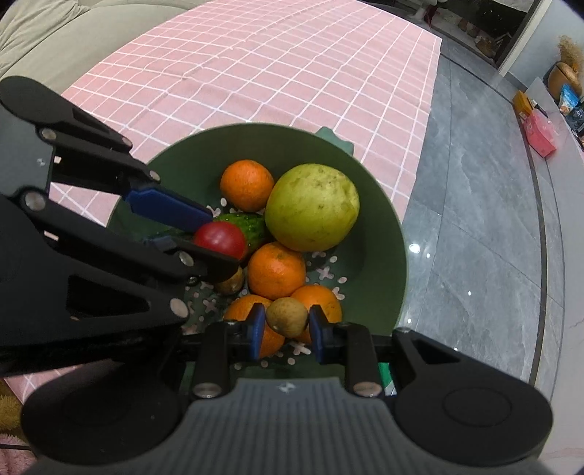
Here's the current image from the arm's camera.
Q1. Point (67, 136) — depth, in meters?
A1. 0.076m or so.

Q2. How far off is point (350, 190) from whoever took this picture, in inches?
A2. It's 6.9in away.

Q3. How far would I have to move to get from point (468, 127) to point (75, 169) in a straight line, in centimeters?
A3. ~146.6cm

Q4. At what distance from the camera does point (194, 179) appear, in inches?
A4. About 8.1in from the camera.

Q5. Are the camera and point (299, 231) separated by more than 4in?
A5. yes

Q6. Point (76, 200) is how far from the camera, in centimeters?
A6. That's 23.5cm.

